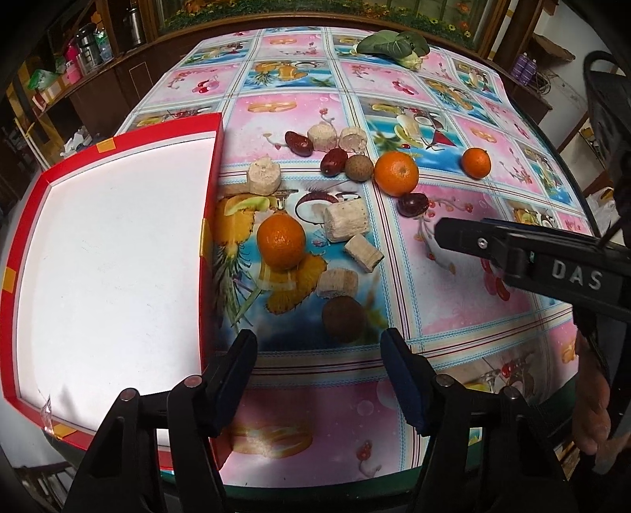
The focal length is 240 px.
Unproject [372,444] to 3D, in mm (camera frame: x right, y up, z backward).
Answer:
(36, -118, -118)

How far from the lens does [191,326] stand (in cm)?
13.7

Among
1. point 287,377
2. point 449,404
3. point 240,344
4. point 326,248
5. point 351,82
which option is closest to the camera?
point 449,404

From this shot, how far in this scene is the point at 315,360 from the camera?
14.1 cm

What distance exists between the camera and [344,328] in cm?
13.8

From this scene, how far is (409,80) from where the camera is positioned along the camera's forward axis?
32.7 centimetres

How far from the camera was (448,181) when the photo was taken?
0.217m

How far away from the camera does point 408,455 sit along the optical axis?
11.4cm

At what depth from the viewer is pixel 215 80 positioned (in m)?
0.286

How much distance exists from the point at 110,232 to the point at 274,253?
6.09 inches

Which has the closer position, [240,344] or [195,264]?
[240,344]

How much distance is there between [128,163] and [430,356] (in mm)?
326

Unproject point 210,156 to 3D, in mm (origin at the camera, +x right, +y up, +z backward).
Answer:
(-98, 94, -200)

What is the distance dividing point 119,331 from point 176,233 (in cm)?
9.2

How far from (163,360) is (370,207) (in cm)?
19.1

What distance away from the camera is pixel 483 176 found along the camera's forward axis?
21.5cm

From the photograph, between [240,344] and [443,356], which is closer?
[240,344]

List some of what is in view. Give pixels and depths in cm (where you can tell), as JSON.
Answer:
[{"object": "red tray", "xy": [210, 189], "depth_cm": 16.0}, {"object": "leafy vegetable", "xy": [391, 43]}]
